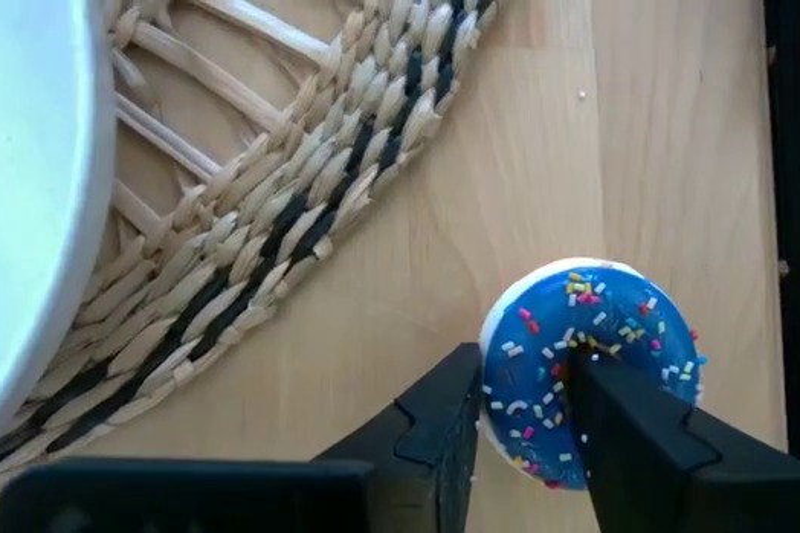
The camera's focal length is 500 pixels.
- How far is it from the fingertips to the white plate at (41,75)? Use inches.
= 4.2
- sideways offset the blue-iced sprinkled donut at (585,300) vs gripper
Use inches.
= right 0.5
